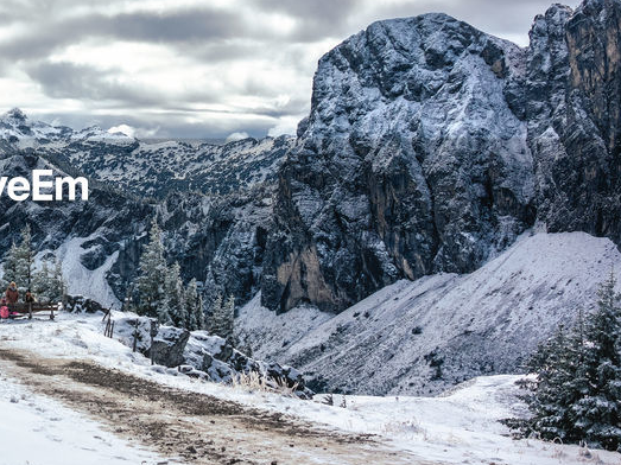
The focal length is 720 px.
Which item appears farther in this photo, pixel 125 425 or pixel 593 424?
pixel 593 424

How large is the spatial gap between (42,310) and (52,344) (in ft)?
49.9

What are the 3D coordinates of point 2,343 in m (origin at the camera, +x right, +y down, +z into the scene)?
(-12.53, 4.63, 27.81)

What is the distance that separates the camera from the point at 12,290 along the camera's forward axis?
37.9 m

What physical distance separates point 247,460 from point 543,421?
68.7 feet

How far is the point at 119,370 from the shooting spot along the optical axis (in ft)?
72.6

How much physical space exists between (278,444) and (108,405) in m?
4.92

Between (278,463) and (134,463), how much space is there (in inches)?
84.3

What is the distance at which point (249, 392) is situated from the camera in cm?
1896

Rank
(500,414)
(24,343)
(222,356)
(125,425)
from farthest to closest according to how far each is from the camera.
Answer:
(500,414) → (222,356) → (24,343) → (125,425)

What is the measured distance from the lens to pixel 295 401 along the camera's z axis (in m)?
17.4

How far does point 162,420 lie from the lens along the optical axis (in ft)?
45.9

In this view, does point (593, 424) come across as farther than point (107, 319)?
No

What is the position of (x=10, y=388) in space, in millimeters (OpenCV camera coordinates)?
(-7275, 3838, 16611)

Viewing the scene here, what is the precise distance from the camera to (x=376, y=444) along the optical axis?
42.4 feet

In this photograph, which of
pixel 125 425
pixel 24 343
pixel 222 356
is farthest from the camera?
pixel 222 356

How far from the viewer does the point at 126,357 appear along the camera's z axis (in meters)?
25.9

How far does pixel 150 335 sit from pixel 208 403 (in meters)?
18.7

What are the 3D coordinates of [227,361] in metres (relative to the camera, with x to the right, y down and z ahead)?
(-4.10, 6.09, 34.31)

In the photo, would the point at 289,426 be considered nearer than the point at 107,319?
Yes

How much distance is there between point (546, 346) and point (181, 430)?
1312 inches

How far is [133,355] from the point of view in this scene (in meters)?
26.9

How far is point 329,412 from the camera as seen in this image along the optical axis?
16448mm
